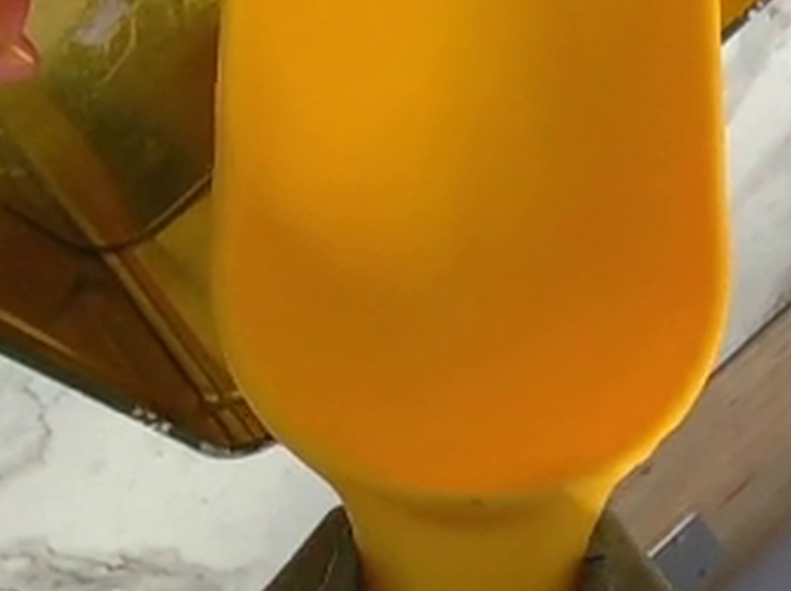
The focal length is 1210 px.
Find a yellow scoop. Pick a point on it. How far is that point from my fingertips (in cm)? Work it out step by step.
Where the fingertips would meet: pixel (486, 531), depth ≈ 14.9 cm
Yellow scoop: pixel (473, 234), depth ≈ 12.9 cm
Ahead = object depth - fingertip depth = 12.9 - 14.9 = -2.0 cm
Right of the fingertips ≈ -0.1 cm
Down from the fingertips ≈ -3.4 cm
Total distance = √(ahead² + right² + down²) = √((-2.0)² + (-0.1)² + (-3.4)²) = 3.9 cm
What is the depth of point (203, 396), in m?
0.181
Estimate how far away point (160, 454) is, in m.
0.262
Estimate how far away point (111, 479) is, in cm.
25.7
